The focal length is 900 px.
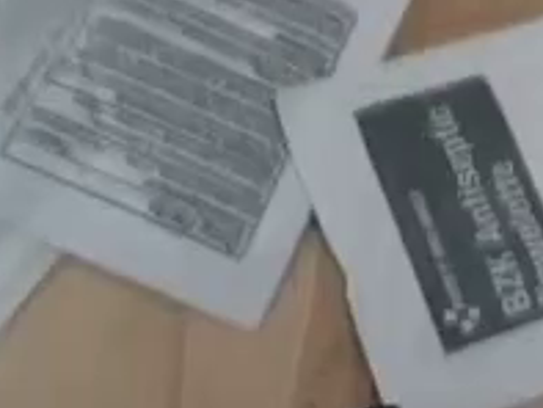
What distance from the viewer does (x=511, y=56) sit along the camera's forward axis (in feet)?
0.411

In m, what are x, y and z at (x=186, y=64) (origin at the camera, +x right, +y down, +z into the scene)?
(-0.011, -0.018, 0.129)

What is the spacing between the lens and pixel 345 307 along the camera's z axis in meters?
0.115

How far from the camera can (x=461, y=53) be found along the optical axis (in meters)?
0.126

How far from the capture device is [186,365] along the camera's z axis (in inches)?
4.52

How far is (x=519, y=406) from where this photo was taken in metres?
0.108

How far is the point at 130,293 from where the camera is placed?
119mm

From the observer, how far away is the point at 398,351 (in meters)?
0.112

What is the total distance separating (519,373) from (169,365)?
4.3cm

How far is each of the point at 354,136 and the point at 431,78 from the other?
0.014 m

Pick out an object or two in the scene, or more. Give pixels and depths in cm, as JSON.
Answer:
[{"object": "square packet", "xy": [527, 213], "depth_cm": 11.7}]

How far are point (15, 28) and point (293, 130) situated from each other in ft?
0.130

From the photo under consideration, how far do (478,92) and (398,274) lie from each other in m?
0.028

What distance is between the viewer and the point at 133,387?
4.50 inches

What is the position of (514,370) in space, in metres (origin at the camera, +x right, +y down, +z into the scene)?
(0.030, 0.021, 0.109)
